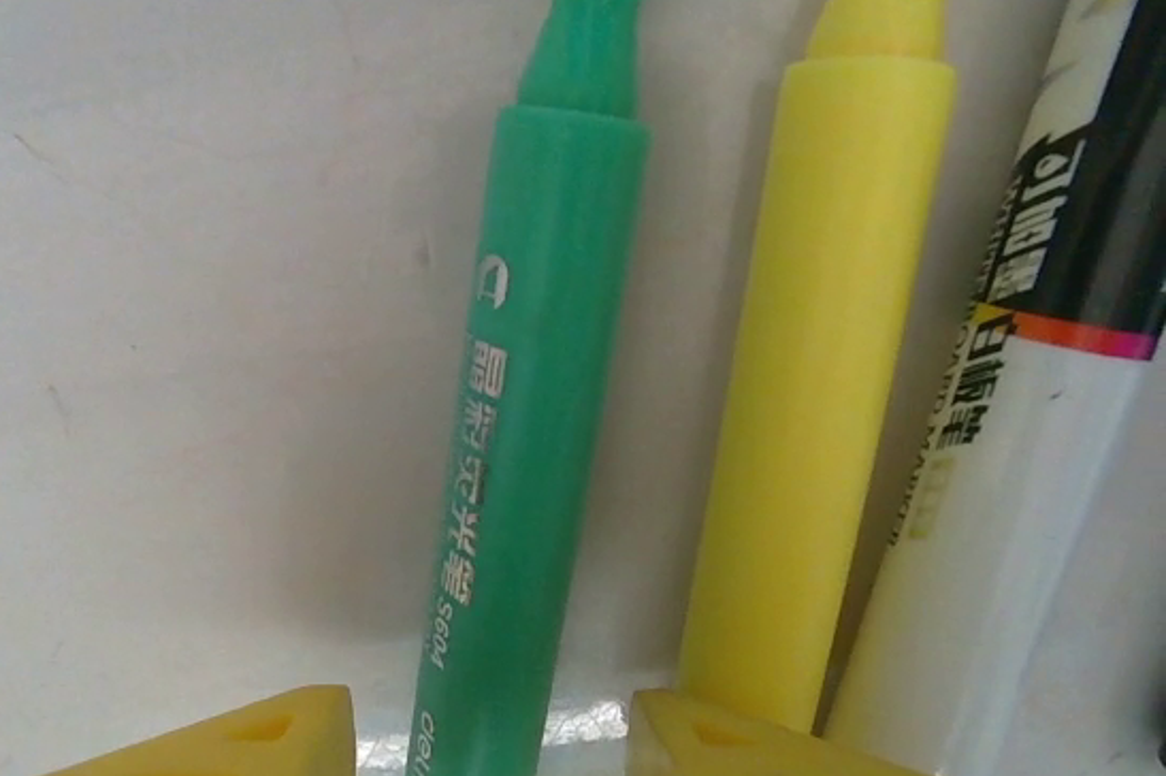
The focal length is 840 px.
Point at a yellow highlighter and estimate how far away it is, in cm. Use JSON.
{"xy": [826, 344], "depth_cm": 7.5}
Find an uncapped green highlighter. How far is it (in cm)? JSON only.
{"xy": [527, 472], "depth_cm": 8.1}
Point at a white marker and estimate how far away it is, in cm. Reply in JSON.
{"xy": [1028, 450], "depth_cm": 7.7}
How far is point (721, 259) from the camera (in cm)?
8.7
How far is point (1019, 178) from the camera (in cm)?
7.6
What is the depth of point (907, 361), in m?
0.087
